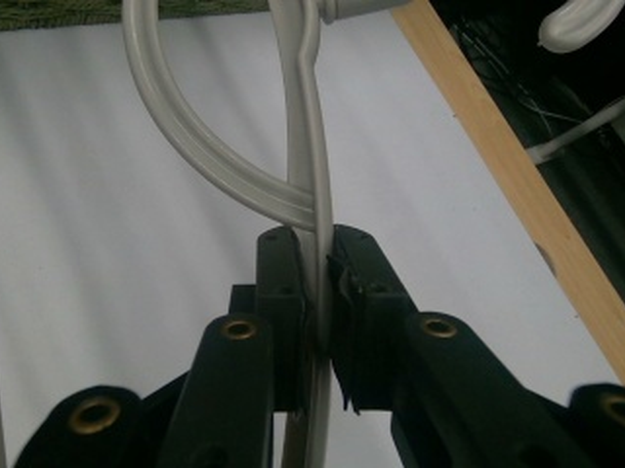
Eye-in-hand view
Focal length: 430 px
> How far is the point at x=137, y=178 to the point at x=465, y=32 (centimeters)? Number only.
180.0
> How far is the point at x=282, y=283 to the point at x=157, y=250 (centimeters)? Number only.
17.0
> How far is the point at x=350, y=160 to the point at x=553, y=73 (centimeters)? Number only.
183.4
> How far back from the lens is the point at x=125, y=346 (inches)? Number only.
8.2
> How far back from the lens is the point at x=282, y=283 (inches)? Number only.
3.3
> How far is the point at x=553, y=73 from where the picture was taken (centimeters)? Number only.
178.4
